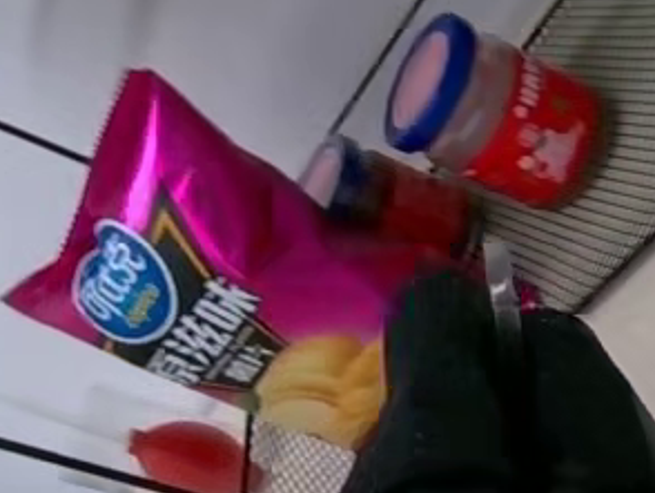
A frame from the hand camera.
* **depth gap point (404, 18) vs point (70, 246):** 12.6 cm
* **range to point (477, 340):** 8.0 cm
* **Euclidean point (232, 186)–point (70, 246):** 8.4 cm
